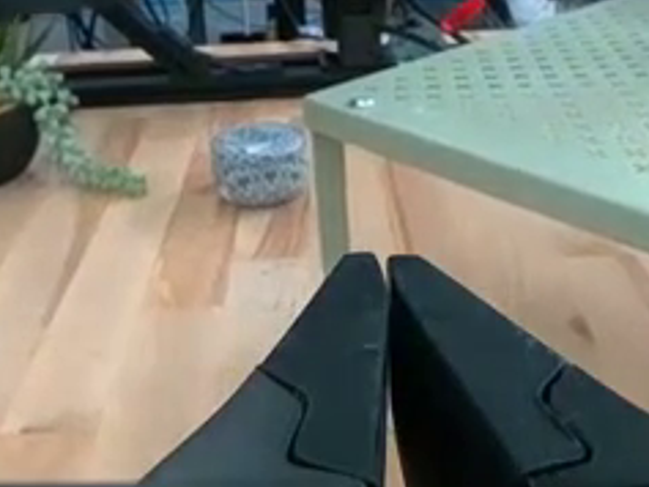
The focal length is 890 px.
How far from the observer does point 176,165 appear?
0.632 m

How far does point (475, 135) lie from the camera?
283 mm

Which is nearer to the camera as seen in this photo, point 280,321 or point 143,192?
point 280,321

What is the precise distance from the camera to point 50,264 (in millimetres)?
513

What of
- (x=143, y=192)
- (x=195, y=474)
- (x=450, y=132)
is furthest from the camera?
(x=143, y=192)

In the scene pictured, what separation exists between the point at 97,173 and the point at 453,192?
0.777ft

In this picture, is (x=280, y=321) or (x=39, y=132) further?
(x=39, y=132)

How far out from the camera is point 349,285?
0.315 ft

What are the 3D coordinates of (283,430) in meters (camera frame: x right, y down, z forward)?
(-0.003, 0.014, 0.067)

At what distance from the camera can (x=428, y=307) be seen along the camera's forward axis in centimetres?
9.1

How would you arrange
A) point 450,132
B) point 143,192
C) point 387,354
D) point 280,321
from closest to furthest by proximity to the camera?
point 387,354, point 450,132, point 280,321, point 143,192

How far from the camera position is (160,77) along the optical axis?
0.759 m

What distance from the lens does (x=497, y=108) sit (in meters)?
0.306

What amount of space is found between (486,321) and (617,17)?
14.02 inches

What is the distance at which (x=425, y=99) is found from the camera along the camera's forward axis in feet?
1.051

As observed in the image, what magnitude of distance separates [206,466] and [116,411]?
13.61 inches

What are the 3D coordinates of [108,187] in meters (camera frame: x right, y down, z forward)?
(-0.146, -0.039, 0.603)

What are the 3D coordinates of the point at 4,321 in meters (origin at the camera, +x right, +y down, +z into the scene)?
(-0.164, 0.039, 0.462)

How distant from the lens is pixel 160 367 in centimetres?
42.0

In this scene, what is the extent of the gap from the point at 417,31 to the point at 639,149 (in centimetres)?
51.5

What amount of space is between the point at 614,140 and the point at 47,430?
0.847 ft

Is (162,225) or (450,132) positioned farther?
(162,225)
